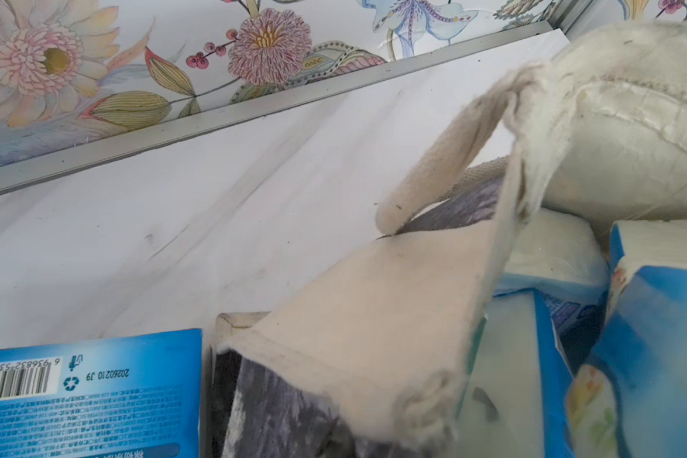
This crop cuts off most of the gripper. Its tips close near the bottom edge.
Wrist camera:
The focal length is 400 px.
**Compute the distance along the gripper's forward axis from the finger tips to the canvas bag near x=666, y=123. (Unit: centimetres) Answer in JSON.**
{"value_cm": 10.9}

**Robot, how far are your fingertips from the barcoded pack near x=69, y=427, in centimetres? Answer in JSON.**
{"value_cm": 22.0}

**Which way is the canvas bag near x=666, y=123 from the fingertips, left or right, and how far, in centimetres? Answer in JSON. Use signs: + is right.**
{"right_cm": 12.7}

